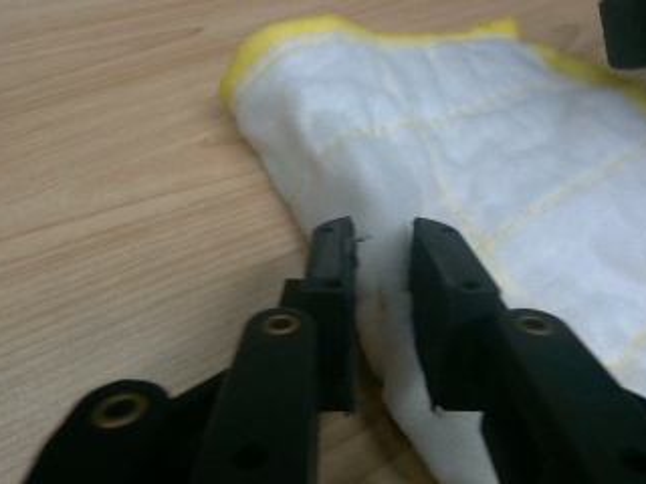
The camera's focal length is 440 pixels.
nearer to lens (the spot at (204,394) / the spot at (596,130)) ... the spot at (204,394)
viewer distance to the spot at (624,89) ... 16 cm
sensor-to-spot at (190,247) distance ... 13 cm
